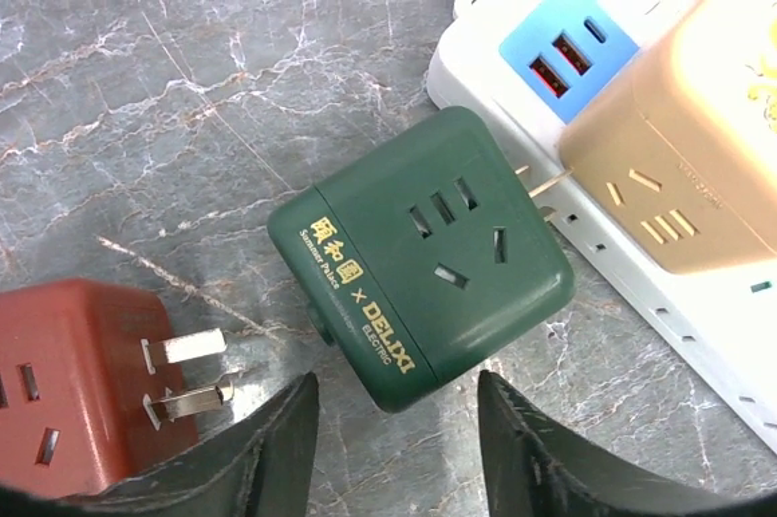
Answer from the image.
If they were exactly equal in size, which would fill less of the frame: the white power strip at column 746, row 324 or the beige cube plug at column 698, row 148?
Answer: the white power strip
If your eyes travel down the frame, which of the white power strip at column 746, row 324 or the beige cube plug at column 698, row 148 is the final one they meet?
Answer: the white power strip
